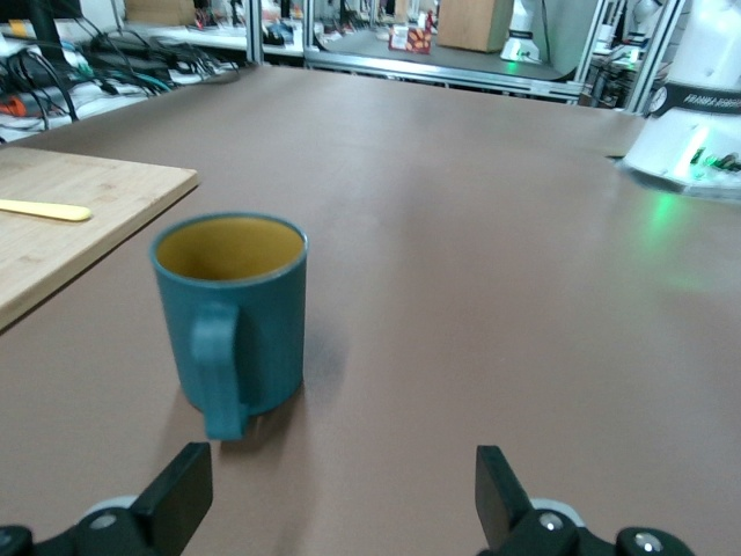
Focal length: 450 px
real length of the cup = 12.1cm
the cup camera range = 28.2cm
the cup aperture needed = 7.1cm
